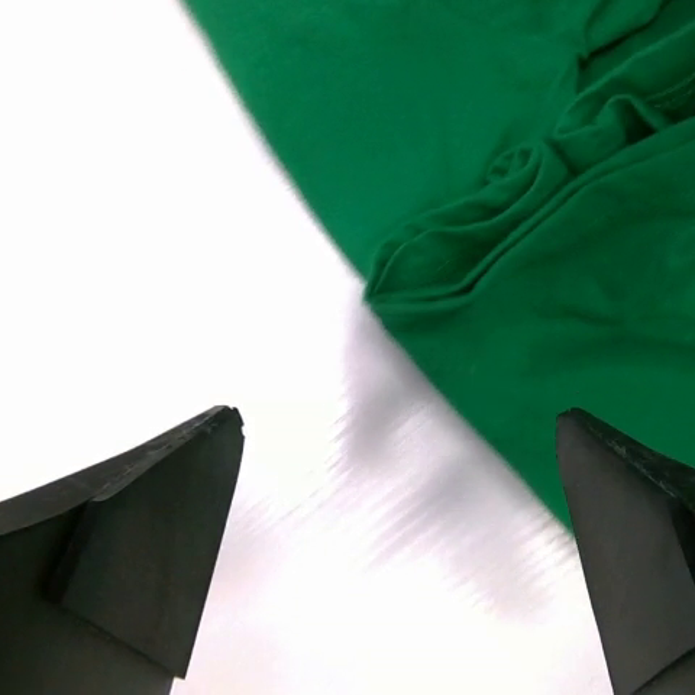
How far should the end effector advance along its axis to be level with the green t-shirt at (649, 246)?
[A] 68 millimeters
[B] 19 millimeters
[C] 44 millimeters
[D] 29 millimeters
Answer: A
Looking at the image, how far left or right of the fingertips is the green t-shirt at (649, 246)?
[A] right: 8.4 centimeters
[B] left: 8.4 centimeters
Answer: A
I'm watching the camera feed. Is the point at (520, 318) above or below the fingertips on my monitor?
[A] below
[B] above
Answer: B
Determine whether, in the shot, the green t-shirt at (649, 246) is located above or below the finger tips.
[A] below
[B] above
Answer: B
